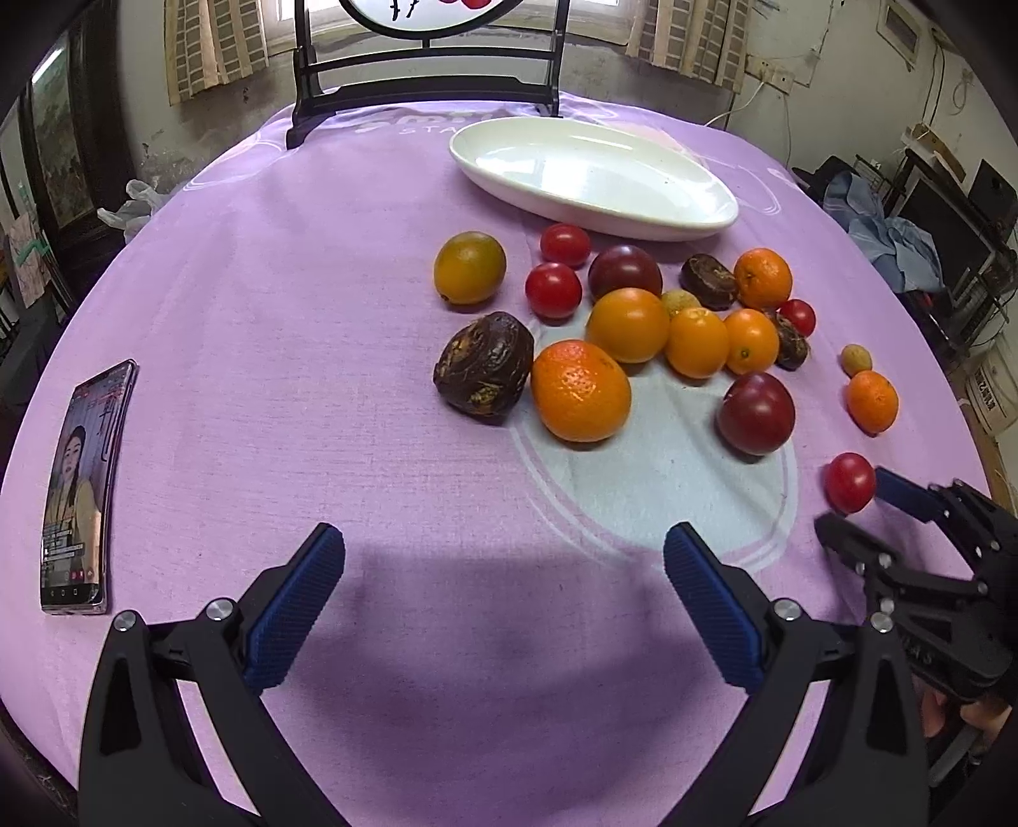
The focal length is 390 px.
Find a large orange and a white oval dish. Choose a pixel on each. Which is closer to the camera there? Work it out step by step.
Large orange: pixel (581, 399), depth: about 14.4 cm
White oval dish: pixel (592, 175), depth: about 30.6 cm
Compare the depths: 14.4 < 30.6
Closer to the camera: large orange
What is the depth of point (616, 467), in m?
0.159
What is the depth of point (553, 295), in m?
0.188
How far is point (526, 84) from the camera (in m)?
0.384
